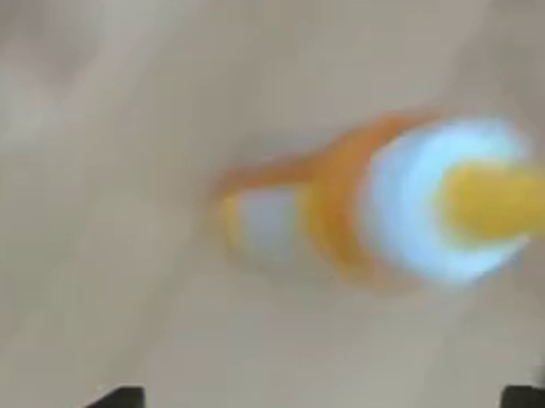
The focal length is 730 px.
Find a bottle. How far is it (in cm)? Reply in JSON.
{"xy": [418, 202], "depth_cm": 12.4}
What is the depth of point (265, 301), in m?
0.23
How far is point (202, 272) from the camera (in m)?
0.22
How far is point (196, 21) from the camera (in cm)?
20.7
